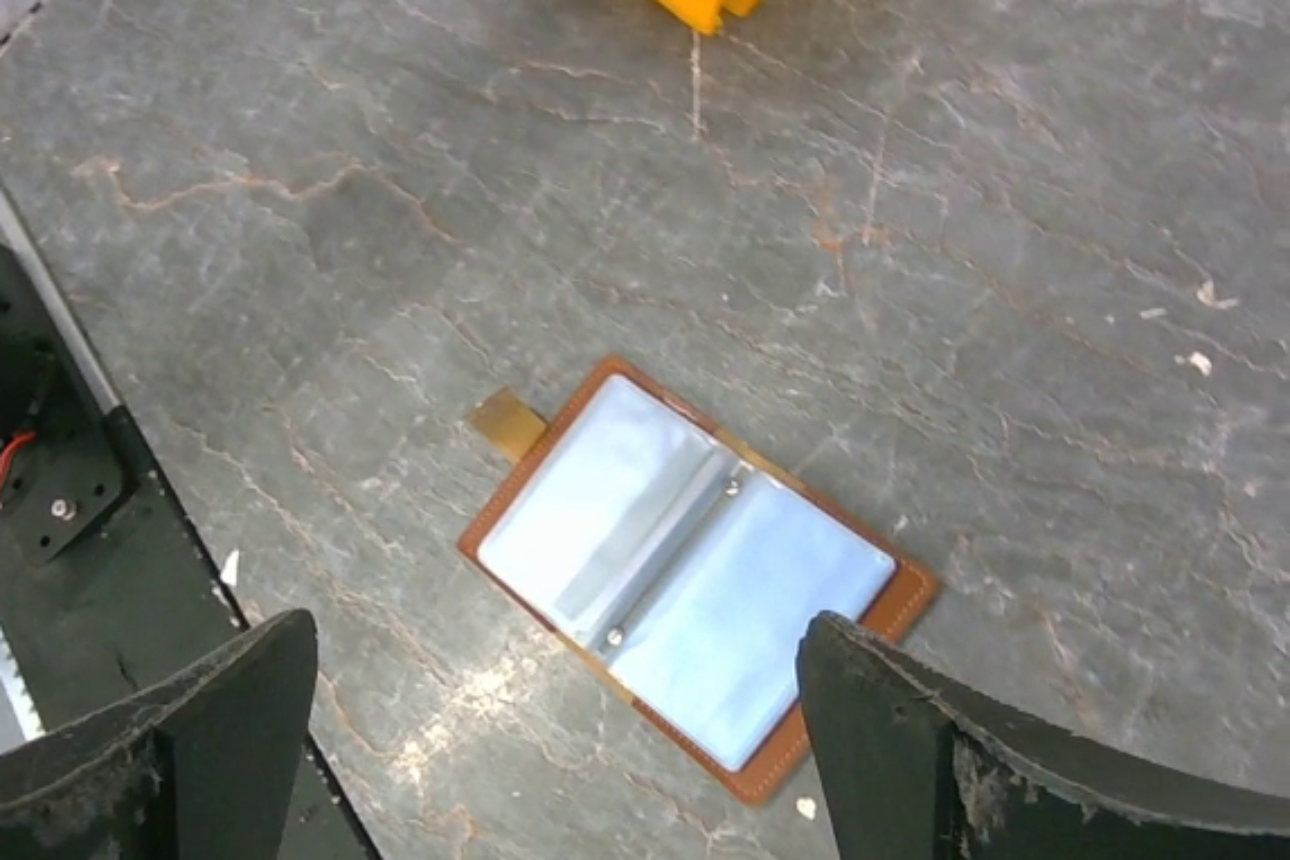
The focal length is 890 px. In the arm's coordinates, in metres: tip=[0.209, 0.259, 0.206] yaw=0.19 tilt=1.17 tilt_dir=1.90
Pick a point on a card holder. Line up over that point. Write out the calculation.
Card holder: at (631, 523)
Going straight down, the gripper lands at: (715, 699)
Error right in the image ≈ -0.029 m
Error up in the image ≈ 0.069 m
Image right, in the arm's axes = (cos(yaw), sin(yaw)) = (cos(0.19), sin(0.19)) = (0.982, 0.189)
Image up, in the arm's axes = (-sin(yaw), cos(yaw)) = (-0.189, 0.982)
Move = error right × image right + error up × image up = -0.029 × (0.982, 0.189) + 0.069 × (-0.189, 0.982) = (-0.042, 0.062) m
Target = tip + move = (0.209, 0.259) + (-0.042, 0.062) = (0.167, 0.321) m
Distance to move = √((-0.042)² + 0.062²) = 0.075 m
Lined up already (within 0.02 m)? 0.075 ≥ 0.02, so no
